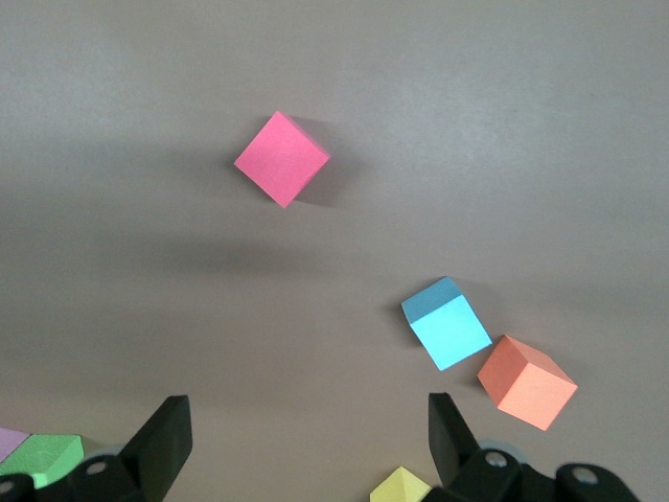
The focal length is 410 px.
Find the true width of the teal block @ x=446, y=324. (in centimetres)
Around 5.8 centimetres
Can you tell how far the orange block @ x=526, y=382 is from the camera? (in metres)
Around 0.398 metres
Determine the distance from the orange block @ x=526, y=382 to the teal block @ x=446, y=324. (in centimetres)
Around 10.2 centimetres
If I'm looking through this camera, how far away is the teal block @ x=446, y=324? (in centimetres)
Around 38.8 centimetres
